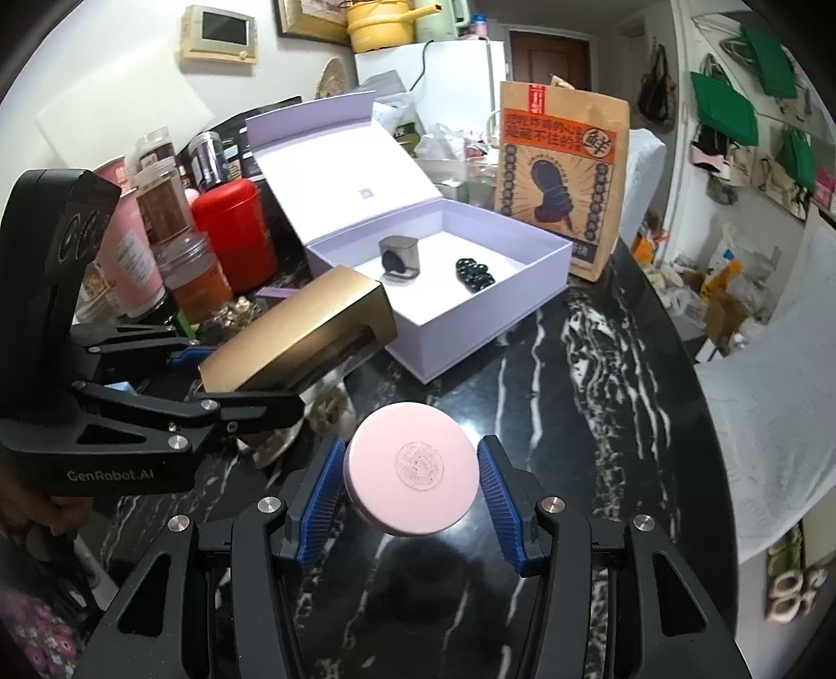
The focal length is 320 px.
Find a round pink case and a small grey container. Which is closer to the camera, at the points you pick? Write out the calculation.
Round pink case: pixel (410, 468), depth ≈ 10.4 cm
Small grey container: pixel (398, 250), depth ≈ 35.1 cm
Compare the depths: 10.4 < 35.1
Closer: round pink case
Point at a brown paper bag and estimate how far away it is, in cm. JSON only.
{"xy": [564, 140], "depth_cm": 26.6}
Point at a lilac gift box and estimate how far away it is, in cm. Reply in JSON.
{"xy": [344, 182], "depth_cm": 39.6}
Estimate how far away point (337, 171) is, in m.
0.398
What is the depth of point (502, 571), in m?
0.153
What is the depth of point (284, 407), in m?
0.134
